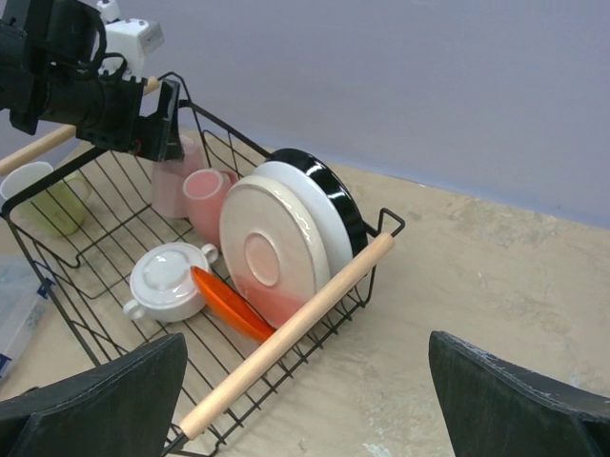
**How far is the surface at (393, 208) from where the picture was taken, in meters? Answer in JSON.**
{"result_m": 0.676}

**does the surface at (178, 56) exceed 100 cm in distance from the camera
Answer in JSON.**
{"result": false}

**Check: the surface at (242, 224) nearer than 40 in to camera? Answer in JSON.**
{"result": true}

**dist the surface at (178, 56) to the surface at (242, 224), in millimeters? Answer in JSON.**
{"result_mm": 405}

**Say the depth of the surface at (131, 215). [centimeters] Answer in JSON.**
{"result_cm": 73.0}

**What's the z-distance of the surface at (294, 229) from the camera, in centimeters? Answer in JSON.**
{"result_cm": 46.3}

